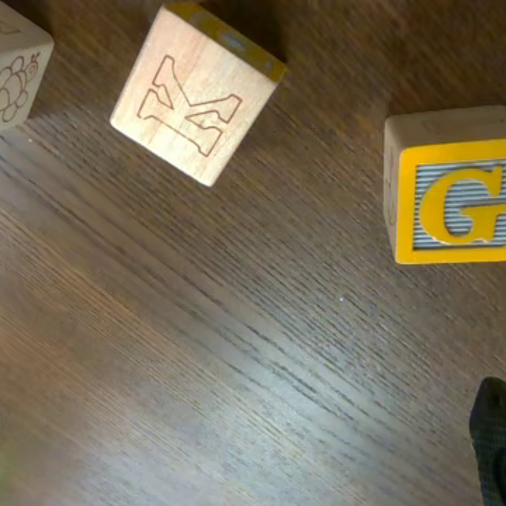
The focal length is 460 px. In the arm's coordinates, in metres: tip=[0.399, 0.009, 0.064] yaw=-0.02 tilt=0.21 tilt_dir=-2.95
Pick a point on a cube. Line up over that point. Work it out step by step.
Cube: at (468, 155)
Going straight down, the gripper lands at: (258, 256)
Error right in the picture ≈ 0.048 m
Error up in the picture ≈ 0.047 m
Picture right, in the arm's axes = (cos(yaw), sin(yaw)) = (cos(-0.02), sin(-0.02)) = (1.000, -0.020)
Picture up, in the arm's axes = (-sin(yaw), cos(yaw)) = (0.020, 1.000)
Move = error right * picture right + error up * picture up = 0.048 * (1.000, -0.020) + 0.047 * (0.020, 1.000) = (0.049, 0.046) m
Goal = tip + move = (0.399, 0.009) + (0.049, 0.046) = (0.448, 0.055) m
Length of the move = sqrt(0.049^2 + 0.046^2) = 0.067 m
Lined up to begin with (within 0.02 m)? 0.067 >= 0.02, so no
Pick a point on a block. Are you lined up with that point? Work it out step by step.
Block: at (204, 79)
Going straight down, the gripper lands at: (258, 256)
Error right in the picture ≈ -0.011 m
Error up in the picture ≈ 0.061 m
Picture right, in the arm's axes = (cos(yaw), sin(yaw)) = (cos(-0.02), sin(-0.02)) = (1.000, -0.020)
Picture up, in the arm's axes = (-sin(yaw), cos(yaw)) = (0.020, 1.000)
Move = error right * picture right + error up * picture up = -0.011 * (1.000, -0.020) + 0.061 * (0.020, 1.000) = (-0.010, 0.061) m
Goal = tip + move = (0.399, 0.009) + (-0.010, 0.061) = (0.389, 0.070) m
Length of the move = sqrt((-0.010)^2 + 0.061^2) = 0.062 m
Lined up (within 0.02 m)? 0.062 >= 0.02, so no
